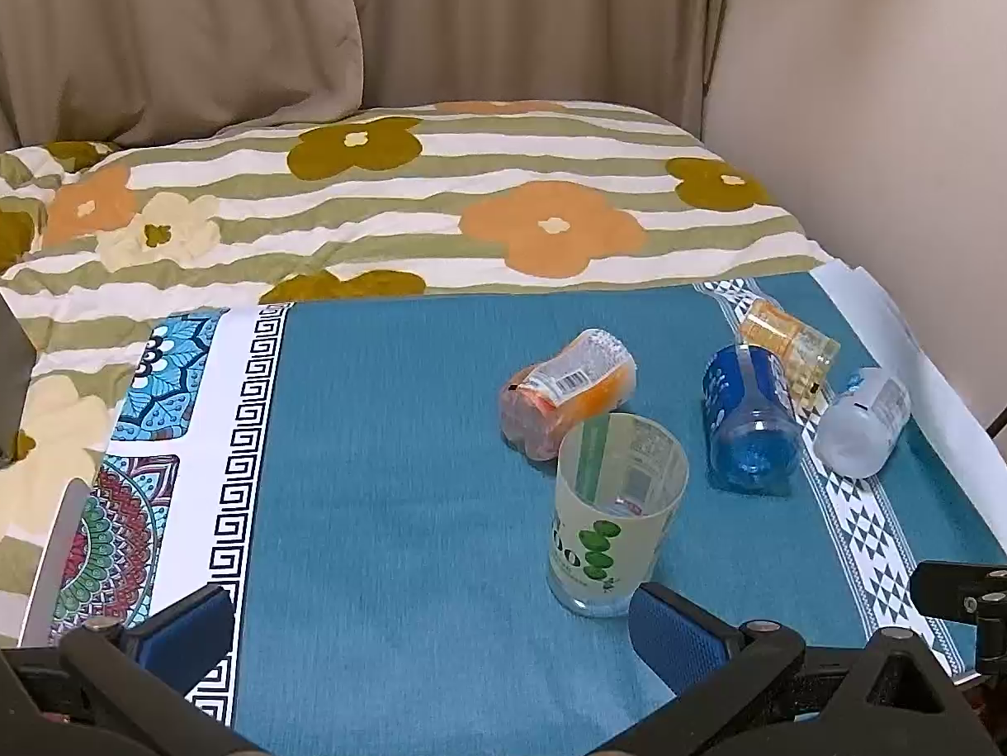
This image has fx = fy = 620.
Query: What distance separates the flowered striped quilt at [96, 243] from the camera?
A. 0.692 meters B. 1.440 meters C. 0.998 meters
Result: C.
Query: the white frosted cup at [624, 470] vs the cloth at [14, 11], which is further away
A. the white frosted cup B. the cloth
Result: B.
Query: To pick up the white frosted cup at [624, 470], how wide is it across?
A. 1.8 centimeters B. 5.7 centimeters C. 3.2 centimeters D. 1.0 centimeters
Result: B.
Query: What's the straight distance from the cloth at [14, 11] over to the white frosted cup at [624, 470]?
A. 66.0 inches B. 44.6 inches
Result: A.
